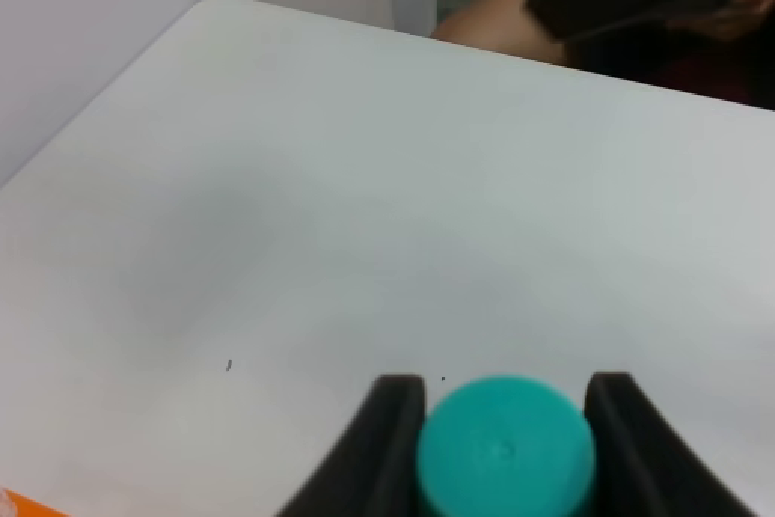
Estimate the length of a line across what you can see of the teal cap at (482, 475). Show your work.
Real size ≈ 1.8 cm
Edges: (418, 475), (594, 475)
Size in pixels = 594 − 418 = 176 px
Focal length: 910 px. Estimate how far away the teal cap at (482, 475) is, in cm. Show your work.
Depth = focal length × real size / size in pixels = 910 × 1.8 / 176 = 9.3 cm
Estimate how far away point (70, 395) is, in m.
0.497
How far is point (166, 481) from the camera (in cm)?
46.3
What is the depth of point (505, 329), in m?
0.532
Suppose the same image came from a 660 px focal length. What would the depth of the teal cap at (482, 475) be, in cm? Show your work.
Depth = focal length × real size / size in pixels = 660 × 1.8 / 176 = 6.8 cm
